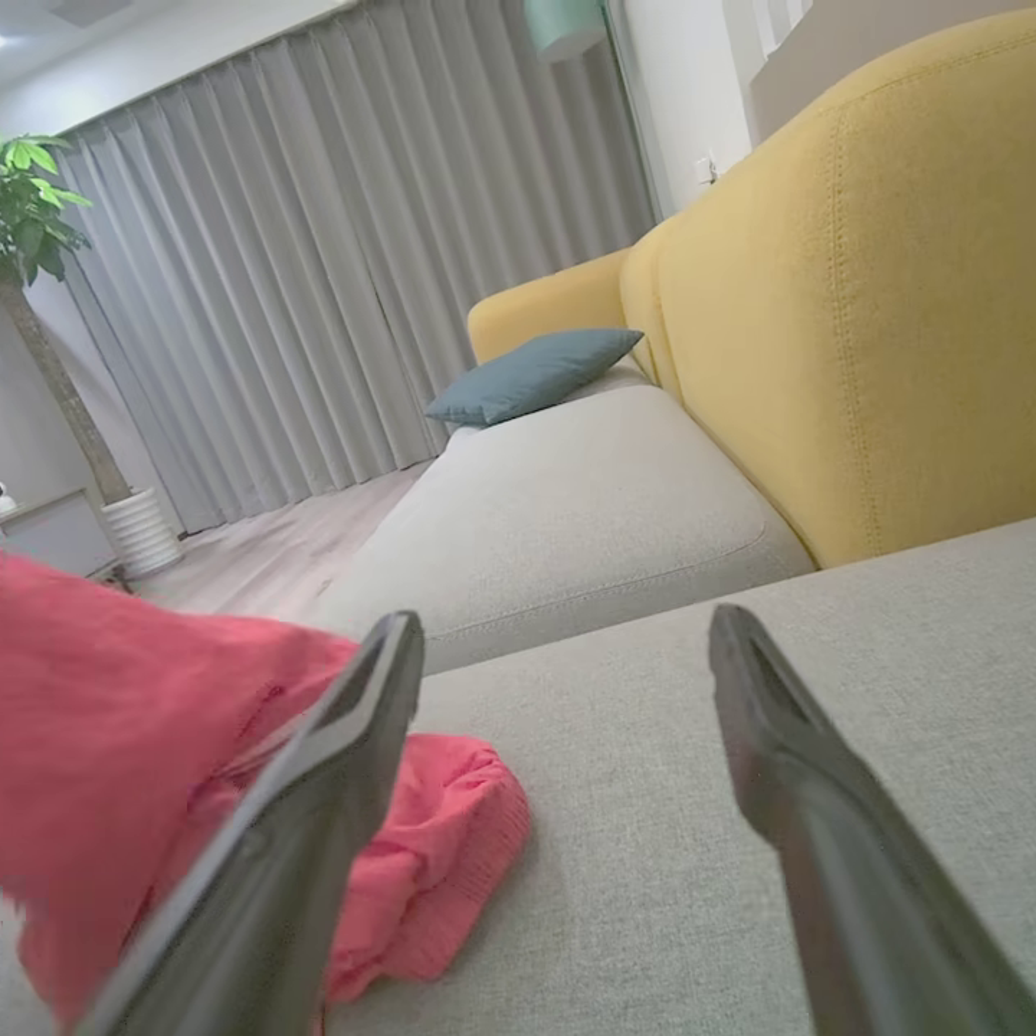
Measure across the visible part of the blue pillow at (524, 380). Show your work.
Actual span ≈ 51.4 cm
Opposite edges: (444, 421), (626, 329)
Span in the image = √((626 - 444)² + (421 - 329)²) = 204 px
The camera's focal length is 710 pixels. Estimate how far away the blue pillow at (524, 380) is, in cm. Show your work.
Depth = focal length · actual span / span in the image = 710 · 51.4 / 204 = 178.9 cm
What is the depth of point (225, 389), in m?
3.727
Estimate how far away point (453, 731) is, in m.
0.394
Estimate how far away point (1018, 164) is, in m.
0.458
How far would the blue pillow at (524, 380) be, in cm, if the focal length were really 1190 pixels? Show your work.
Depth = focal length · actual span / span in the image = 1190 · 51.4 / 204 = 299.8 cm
